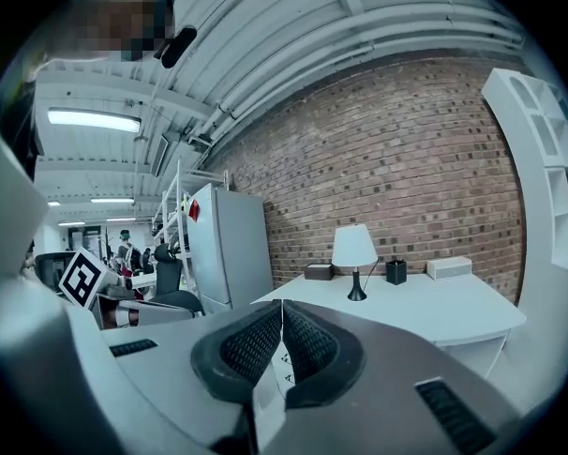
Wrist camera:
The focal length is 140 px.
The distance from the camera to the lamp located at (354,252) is 56 centimetres.
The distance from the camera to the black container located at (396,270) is 64 centimetres.
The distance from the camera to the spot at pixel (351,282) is 83 centimetres.
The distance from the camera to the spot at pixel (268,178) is 138 centimetres.
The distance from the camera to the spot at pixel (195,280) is 112 centimetres.
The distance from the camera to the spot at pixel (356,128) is 87 centimetres.
